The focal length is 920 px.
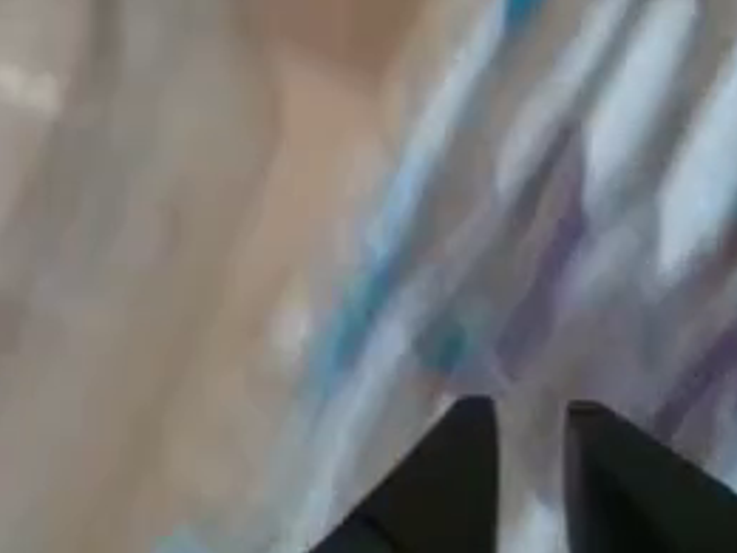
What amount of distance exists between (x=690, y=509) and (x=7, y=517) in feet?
0.59

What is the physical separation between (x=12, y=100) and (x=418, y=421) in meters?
0.13

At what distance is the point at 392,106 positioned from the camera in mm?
219

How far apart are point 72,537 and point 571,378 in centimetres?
11.6

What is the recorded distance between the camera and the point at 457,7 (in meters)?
0.22

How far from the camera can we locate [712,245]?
0.19m

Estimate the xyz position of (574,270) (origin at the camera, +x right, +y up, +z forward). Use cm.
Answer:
(4.5, 0.1, 19.6)

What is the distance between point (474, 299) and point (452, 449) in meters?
0.11

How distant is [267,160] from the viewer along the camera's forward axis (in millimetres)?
223

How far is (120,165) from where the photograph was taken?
230 millimetres

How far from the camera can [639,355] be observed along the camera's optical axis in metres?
0.19

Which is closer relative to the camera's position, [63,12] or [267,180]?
[267,180]

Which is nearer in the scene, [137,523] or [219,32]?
[137,523]

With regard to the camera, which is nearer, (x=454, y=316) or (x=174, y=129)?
(x=454, y=316)

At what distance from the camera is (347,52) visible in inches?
8.90

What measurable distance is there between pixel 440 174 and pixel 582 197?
33mm

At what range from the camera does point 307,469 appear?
0.20m

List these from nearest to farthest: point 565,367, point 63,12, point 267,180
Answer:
1. point 565,367
2. point 267,180
3. point 63,12

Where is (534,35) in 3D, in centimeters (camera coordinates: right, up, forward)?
(3.9, 5.7, 21.4)

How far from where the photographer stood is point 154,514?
0.677 feet

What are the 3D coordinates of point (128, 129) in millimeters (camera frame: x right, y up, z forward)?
(-58, 36, 232)

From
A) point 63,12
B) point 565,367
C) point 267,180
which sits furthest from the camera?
point 63,12

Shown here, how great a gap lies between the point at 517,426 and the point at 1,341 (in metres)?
0.12
